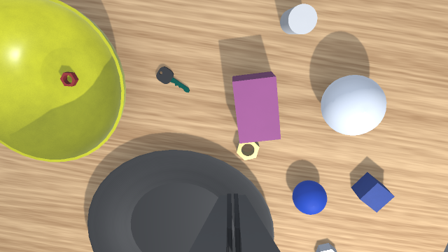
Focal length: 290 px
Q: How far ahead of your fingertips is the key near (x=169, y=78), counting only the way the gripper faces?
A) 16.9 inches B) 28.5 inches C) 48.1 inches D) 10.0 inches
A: D)
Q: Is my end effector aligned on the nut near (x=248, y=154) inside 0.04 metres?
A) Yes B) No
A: B)
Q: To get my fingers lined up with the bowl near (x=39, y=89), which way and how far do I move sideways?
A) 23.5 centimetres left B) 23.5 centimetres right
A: A)
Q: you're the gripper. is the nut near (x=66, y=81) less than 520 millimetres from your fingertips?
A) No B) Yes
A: B)
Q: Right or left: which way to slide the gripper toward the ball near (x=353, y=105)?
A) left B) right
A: B)
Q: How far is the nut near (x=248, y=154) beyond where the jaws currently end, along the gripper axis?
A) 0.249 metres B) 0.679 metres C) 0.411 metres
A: A)
